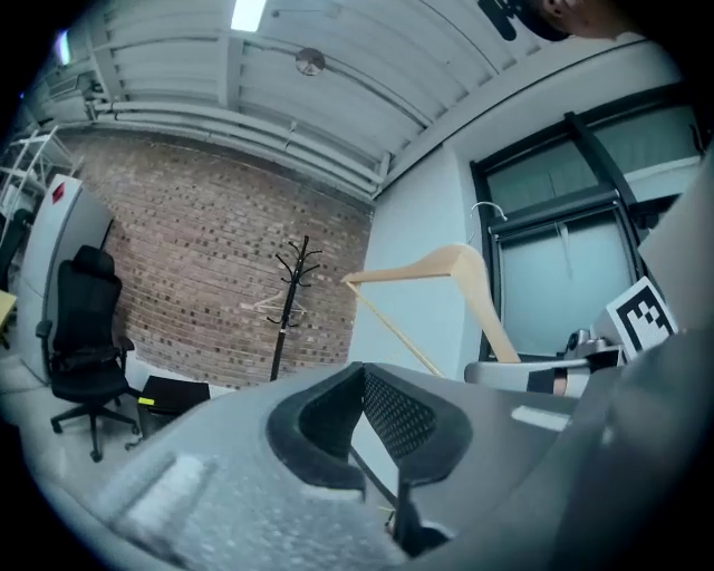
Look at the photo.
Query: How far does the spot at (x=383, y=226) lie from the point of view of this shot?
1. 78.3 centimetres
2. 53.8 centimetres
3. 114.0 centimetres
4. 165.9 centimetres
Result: 4. 165.9 centimetres
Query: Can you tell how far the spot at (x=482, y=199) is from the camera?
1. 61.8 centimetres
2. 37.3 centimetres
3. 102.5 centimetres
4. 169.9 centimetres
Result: 3. 102.5 centimetres
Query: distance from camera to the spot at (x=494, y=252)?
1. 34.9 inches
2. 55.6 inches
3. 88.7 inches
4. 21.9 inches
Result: 1. 34.9 inches
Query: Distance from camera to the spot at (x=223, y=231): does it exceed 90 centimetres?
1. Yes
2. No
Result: 1. Yes
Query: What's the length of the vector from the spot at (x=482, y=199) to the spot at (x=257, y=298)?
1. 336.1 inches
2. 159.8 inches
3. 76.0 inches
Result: 3. 76.0 inches
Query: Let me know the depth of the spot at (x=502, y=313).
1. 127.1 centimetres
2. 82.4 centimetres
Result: 2. 82.4 centimetres
